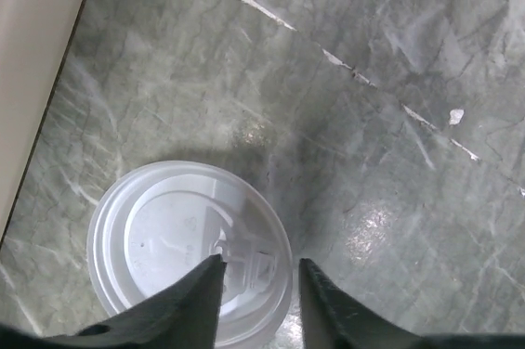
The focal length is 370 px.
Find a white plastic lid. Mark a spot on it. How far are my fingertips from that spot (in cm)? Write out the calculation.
Where the fingertips would meet: pixel (260, 266), depth ≈ 14.9 cm
White plastic lid: pixel (174, 213), depth ≈ 16.7 cm
Forward = object depth - fingertip depth = 16.7 - 14.9 = 1.8 cm
Right of the fingertips ≈ -4.0 cm
Down from the fingertips ≈ -2.2 cm
Distance = sqrt(forward^2 + right^2 + down^2) = sqrt(1.8^2 + (-4.0)^2 + (-2.2)^2) = 4.9 cm
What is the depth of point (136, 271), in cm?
17.5
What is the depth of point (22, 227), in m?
0.176
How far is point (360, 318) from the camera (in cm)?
8.6
